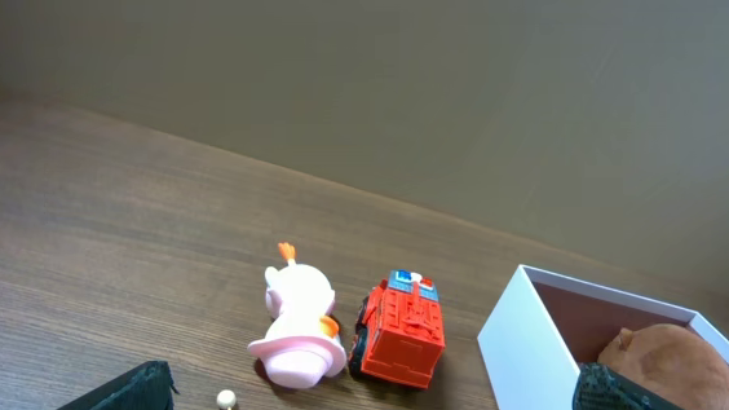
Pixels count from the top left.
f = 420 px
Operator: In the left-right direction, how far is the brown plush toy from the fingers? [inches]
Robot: right by 9.4
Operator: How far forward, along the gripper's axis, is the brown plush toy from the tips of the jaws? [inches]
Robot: 7.7
